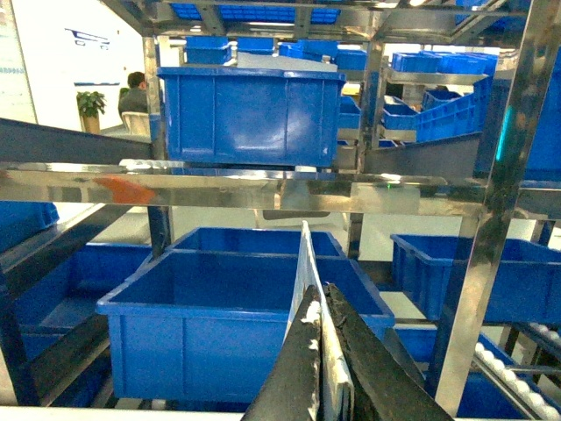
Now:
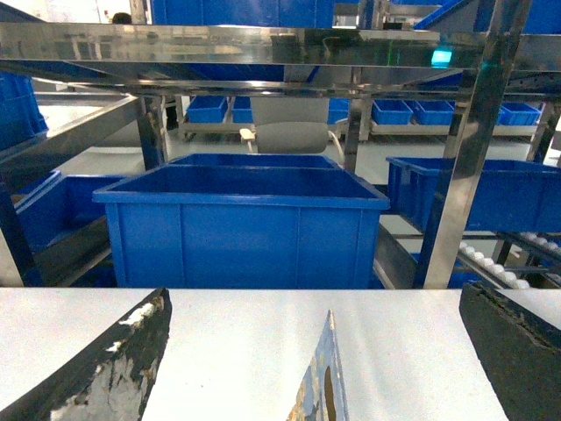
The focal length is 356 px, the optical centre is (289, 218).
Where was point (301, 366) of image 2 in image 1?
out of view
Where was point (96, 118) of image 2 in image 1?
[107, 206]
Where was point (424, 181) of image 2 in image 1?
[430, 269]
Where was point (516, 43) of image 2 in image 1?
[515, 194]
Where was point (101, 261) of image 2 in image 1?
[100, 354]
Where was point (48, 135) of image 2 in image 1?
[59, 228]
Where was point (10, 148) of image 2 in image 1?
[20, 247]
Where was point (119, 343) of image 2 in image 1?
on the gripper
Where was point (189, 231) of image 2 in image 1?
[191, 345]
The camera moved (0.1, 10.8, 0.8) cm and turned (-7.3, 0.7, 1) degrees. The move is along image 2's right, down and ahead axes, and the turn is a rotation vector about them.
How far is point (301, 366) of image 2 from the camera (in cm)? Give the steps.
Match in image 1: out of view, so can't triangulate
Estimated depth ≈ 41.0 cm
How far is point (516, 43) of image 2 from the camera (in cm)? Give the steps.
Match in image 1: (515, 194)
Lens distortion: small
Corrected for the turn = (515, 194) rotated by (7.3, -0.7, -1) degrees = (512, 144)
Parallax in y = 144 − 43 = 101 px
Pixels from centre = 144 − 218 = -74 px
Depth = (focal length × move down − pixels from centre × move ahead) / parallax = (356 × 10.8 − (-74) × 0.8) / 101 = (3844.8 − (-59.2)) / 101 = 3904 / 101 = 38.7 cm
